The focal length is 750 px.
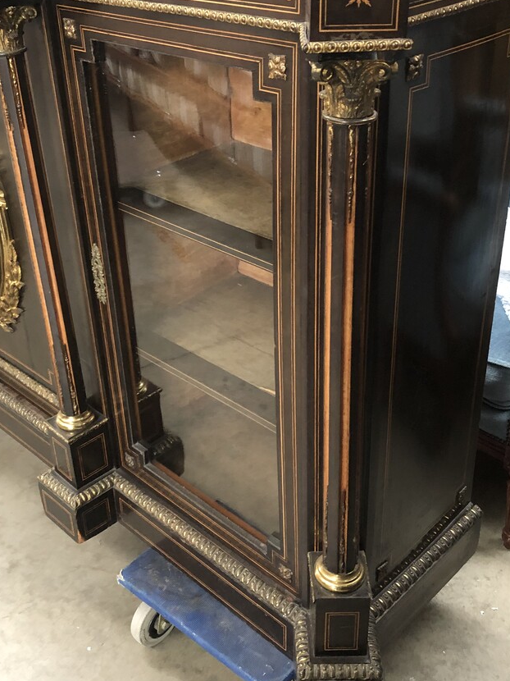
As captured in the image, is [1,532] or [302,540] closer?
[302,540]

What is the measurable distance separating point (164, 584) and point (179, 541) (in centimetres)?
9

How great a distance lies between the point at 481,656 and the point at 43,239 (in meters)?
1.05

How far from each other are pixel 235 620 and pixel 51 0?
3.18 ft

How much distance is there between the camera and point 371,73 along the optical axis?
2.21ft

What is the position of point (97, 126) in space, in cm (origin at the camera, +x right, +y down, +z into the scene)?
(-22, -30, 104)

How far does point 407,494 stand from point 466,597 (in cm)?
50

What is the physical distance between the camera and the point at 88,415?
1319 millimetres

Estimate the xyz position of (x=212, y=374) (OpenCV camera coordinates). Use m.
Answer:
(-0.07, 0.05, 1.19)

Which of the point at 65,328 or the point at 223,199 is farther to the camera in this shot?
the point at 65,328

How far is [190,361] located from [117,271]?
0.19m

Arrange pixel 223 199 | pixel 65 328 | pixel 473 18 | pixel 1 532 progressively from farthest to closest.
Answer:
pixel 1 532 → pixel 65 328 → pixel 223 199 → pixel 473 18

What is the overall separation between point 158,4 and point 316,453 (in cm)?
57

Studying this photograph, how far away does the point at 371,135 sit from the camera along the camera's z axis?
0.73 meters

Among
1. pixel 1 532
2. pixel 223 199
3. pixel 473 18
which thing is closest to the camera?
pixel 473 18

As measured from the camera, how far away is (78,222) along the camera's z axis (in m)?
1.14

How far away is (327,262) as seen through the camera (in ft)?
2.64

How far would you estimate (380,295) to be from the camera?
0.87 m

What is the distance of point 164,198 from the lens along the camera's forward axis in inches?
43.1

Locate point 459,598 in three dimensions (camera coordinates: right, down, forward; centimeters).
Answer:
(40, 50, 149)

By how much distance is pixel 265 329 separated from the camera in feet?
3.22

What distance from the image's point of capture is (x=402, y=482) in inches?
43.0

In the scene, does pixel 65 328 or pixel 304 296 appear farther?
pixel 65 328
